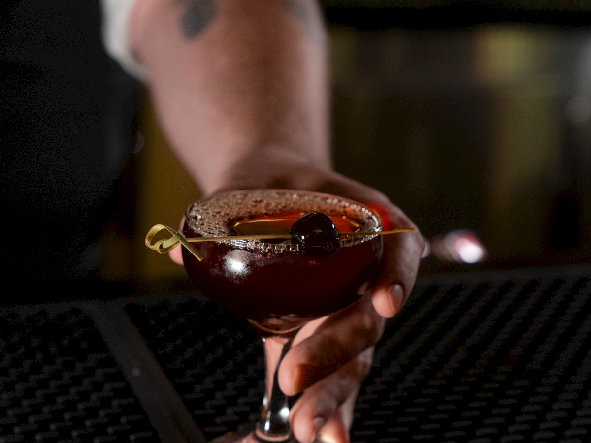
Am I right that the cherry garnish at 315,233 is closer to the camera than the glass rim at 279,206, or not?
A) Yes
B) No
A)
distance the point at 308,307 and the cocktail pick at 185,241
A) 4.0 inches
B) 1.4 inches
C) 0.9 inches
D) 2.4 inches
D)
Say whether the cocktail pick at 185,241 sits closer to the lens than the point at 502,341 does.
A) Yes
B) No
A)
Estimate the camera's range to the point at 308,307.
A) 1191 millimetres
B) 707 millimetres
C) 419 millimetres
C)
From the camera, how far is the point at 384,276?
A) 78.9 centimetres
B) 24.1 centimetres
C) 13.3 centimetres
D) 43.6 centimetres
D)
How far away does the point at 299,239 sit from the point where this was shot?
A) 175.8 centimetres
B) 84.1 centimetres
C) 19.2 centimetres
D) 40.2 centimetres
D)
